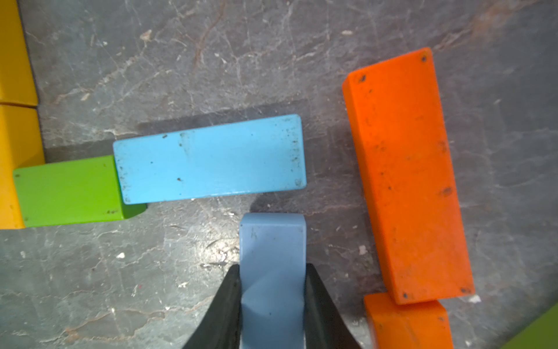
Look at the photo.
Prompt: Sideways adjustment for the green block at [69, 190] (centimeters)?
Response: left by 10.3 centimetres

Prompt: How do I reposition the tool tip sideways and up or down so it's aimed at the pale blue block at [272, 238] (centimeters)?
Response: left by 0.1 centimetres / up by 2.5 centimetres

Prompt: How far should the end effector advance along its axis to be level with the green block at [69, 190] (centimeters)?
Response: 1.9 centimetres

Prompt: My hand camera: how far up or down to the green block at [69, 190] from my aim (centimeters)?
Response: up by 3.6 centimetres

